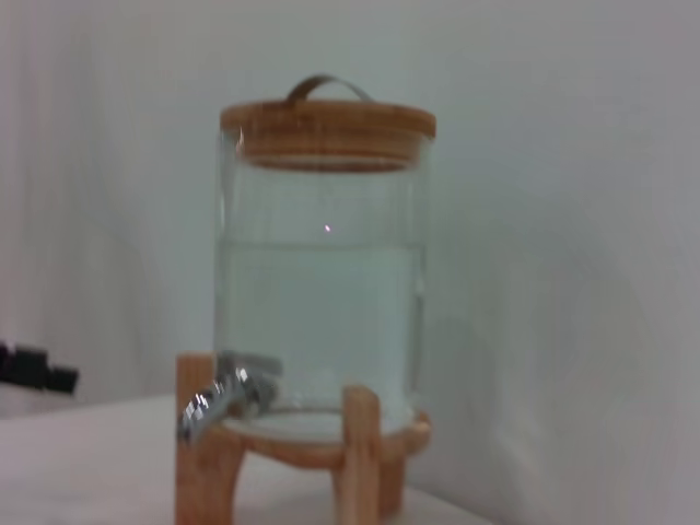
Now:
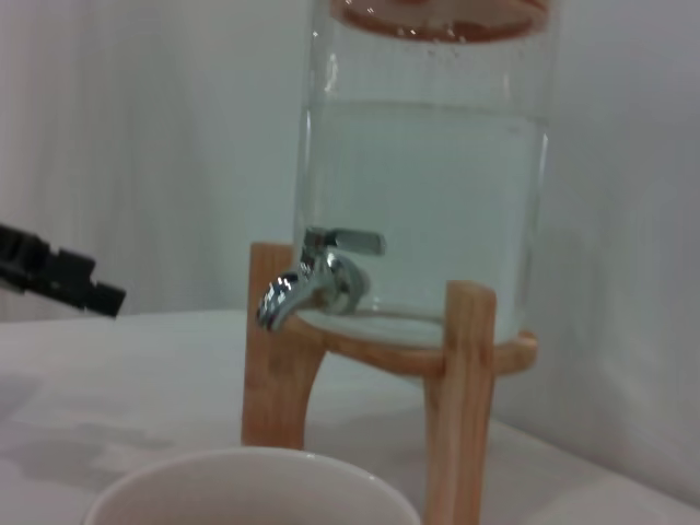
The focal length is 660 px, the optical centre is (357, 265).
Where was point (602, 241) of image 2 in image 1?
[485, 326]
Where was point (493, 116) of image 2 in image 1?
[370, 246]
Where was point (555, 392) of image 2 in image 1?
[459, 460]
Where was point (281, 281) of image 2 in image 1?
[198, 398]
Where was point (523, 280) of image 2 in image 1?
[409, 375]
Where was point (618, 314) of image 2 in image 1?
[503, 390]
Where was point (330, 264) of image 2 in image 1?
[241, 379]
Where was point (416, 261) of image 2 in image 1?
[315, 370]
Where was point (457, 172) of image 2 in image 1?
[344, 293]
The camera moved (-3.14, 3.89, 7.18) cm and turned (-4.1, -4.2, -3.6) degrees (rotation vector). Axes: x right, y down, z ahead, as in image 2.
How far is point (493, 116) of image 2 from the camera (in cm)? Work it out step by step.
In image 1: (370, 246)
Lens distortion: small
Without the rotation = (370, 246) rotated by (4.1, 4.2, 3.6) degrees = (421, 201)
Disparity in y = 201 − 116 = 85 px
Pixels from centre = 201 − 265 = -64 px
Depth = (focal length × move down − pixels from centre × move ahead) / disparity = (660 × 3.89 − (-64) × 7.18) / 85 = (2567.4 − (-459.52)) / 85 = 3026.92 / 85 = 35.6 cm
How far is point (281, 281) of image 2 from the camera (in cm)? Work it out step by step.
In image 1: (198, 398)
Lens distortion: small
Without the rotation = (198, 398) rotated by (4.1, 4.2, 3.6) degrees = (244, 339)
Disparity in y = 339 − 281 = 58 px
Pixels from centre = 339 − 265 = 74 px
Depth = (focal length × move down − pixels from centre × move ahead) / disparity = (660 × 3.89 − 74 × 7.18) / 58 = (2567.4 − 531.32) / 58 = 2036.08 / 58 = 35.1 cm
